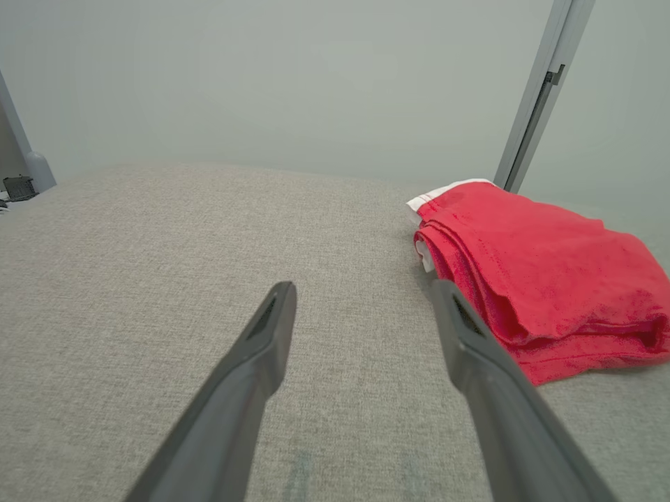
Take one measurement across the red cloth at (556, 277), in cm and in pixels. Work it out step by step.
Actual span: about 16.3 cm
Endpoints: (472, 183), (634, 366)
Span in the image = sqrt((634 - 472)^2 + (366 - 183)^2) = 244 px
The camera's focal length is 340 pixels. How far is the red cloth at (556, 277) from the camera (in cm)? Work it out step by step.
Depth = focal length * actual span / span in the image = 340 * 16.3 / 244 = 22.7 cm
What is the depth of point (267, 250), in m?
0.271
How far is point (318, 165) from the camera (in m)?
0.694
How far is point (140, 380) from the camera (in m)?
0.175
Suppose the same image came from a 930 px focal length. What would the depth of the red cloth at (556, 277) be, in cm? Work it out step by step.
Depth = focal length * actual span / span in the image = 930 * 16.3 / 244 = 62.1 cm
